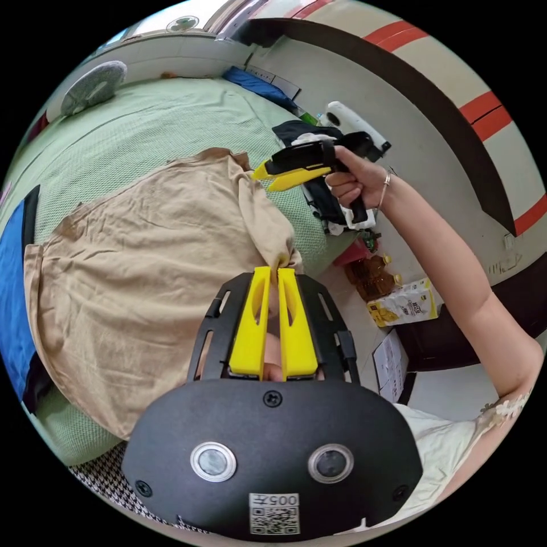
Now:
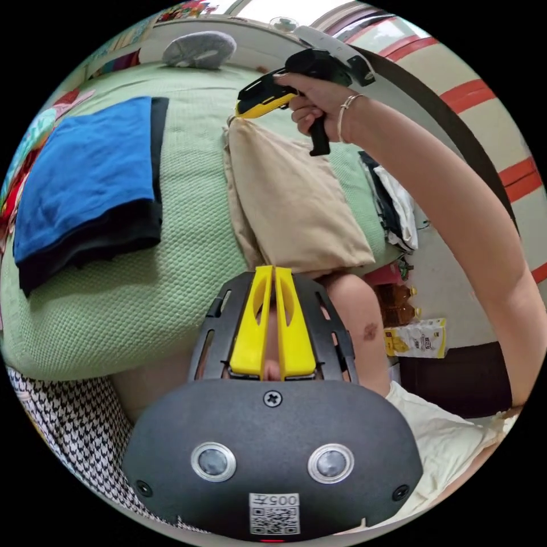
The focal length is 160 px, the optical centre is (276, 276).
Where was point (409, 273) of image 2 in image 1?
[378, 242]
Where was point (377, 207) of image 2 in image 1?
[306, 193]
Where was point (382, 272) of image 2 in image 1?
[348, 251]
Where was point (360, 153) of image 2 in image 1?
[273, 129]
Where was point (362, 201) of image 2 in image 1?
[277, 197]
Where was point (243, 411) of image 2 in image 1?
on the gripper
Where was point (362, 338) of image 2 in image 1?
hidden
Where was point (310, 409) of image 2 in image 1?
on the gripper
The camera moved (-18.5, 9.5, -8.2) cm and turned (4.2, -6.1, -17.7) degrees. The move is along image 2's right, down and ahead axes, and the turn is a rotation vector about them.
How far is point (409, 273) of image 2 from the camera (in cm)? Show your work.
Same point in image 1: (378, 242)
Lens distortion: too large to triangulate
Depth ≈ 100.4 cm
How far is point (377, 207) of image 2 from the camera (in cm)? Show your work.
Same point in image 1: (306, 193)
Lens distortion: too large to triangulate
Depth ≈ 48.7 cm
